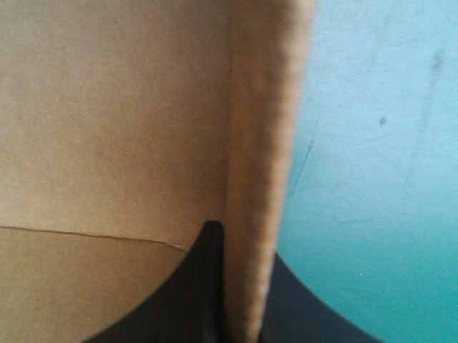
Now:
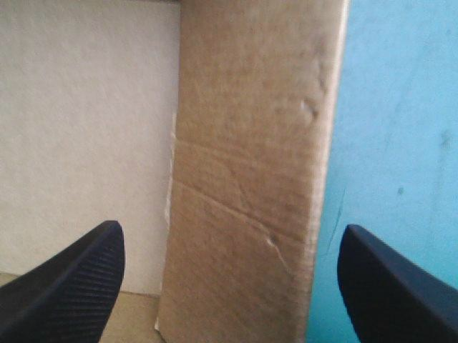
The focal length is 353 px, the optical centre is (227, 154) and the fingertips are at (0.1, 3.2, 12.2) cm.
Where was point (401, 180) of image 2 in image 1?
[384, 107]
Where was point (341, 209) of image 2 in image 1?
[312, 142]
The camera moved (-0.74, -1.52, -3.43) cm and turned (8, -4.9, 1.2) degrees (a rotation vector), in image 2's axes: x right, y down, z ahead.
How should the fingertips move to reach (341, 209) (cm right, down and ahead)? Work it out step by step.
Same point in image 1: (312, 142)
Lens distortion: small
Corrected for the turn = (312, 142) rotated by (-8, 4.9, -1.2) degrees = (345, 190)
Parallax in y = 190 - 209 = -19 px
Pixels from centre = 190 - 154 = 36 px
Depth = (focal length × move down - pixels from centre × move ahead) / parallax = (353 × (-1.52) - 36 × (-3.43)) / (-19) = (-536.56 - (-123.48)) / (-19) = -413.08 / (-19) = 21.7 cm
Right of the camera = (x - centre x) × depth / focal length = (341 - 227) × 21.7 / 353 = 7.0 cm
Down from the camera = (y - centre y) × depth / focal length = (209 - 154) × 21.7 / 353 = 3.4 cm
From the fingertips = (right, down, depth) - fingertips = (7.0, 3.4, 21.7) - (0.1, 3.2, 12.2) = (6.9, 0.2, 9.5) cm
If I closed now, would that point be between the fingertips? no
